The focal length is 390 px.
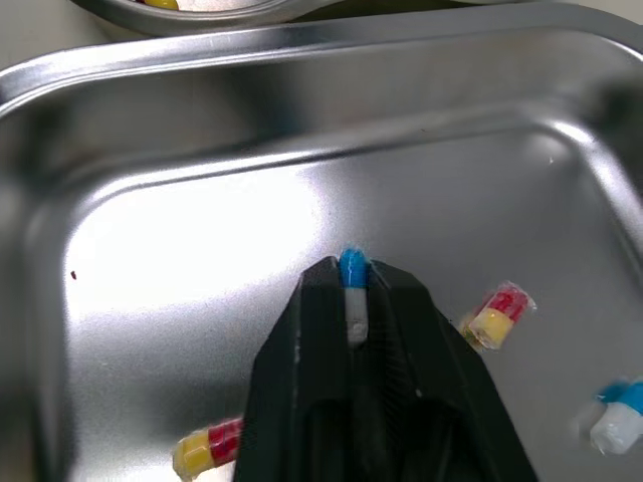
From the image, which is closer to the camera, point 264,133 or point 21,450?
point 21,450

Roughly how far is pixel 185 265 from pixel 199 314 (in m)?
0.01

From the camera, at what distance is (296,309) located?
0.254 ft

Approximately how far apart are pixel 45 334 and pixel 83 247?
2.3cm

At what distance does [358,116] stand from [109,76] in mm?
66

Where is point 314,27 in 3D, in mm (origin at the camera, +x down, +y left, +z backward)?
(-58, 1, -103)

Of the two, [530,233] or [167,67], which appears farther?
[530,233]

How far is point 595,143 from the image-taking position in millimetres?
123

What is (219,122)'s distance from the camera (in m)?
0.11

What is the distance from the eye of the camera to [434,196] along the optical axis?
0.12 metres

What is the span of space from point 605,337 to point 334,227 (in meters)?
0.08

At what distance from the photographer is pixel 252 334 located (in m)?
0.10

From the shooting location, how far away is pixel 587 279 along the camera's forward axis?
0.11 meters

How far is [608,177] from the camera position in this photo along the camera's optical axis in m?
0.12

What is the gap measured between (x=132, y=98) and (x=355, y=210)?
6.4 cm

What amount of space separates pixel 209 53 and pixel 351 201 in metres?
0.05

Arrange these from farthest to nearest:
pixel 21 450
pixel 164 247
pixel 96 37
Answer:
1. pixel 96 37
2. pixel 164 247
3. pixel 21 450

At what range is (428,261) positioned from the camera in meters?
0.11

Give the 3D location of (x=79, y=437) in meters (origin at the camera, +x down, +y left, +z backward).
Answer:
(0.041, 0.052, -0.084)

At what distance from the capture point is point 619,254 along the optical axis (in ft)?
0.38

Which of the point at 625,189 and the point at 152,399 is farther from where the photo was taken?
the point at 625,189

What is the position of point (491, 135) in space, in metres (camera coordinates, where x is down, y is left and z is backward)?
(-0.035, -0.056, -0.125)

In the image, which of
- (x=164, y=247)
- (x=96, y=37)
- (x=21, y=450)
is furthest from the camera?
(x=96, y=37)
